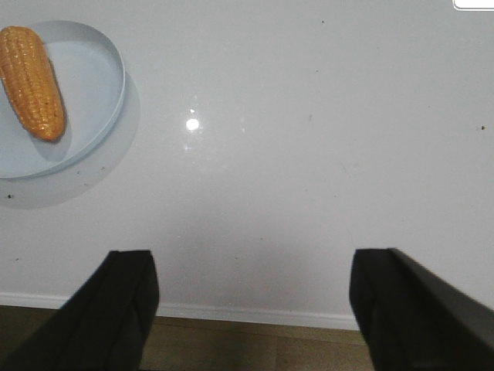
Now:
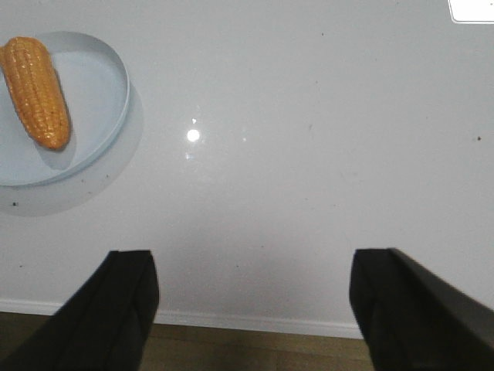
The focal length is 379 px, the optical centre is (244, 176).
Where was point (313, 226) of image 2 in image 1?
[313, 217]
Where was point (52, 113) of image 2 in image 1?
[47, 104]
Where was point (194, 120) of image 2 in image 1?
[191, 111]
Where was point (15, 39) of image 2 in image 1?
[8, 29]
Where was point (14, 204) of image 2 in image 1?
[9, 196]
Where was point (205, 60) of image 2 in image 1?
[203, 49]
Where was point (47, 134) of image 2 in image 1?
[41, 126]
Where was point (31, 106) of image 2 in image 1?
[24, 97]
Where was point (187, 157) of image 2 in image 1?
[185, 148]
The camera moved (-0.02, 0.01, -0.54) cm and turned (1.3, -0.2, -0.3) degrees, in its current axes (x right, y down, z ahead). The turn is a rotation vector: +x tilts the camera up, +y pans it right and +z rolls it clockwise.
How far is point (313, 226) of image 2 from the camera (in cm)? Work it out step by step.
Match in image 1: (313, 217)
Lens distortion: small
Corrected for the turn = (313, 217) rotated by (-1.3, 0.2, 0.3) degrees = (314, 226)
Disparity in x = 314 - 313 = 1 px, too small to triangulate
Depth by eye ≈ 32.9 cm
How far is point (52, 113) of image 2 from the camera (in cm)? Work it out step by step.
Match in image 1: (47, 104)
Lens distortion: small
Corrected for the turn = (47, 104) rotated by (-1.3, 0.2, 0.3) degrees = (50, 112)
Disparity in x = 50 - 52 = -2 px, too small to triangulate
Depth by eye ≈ 36.7 cm
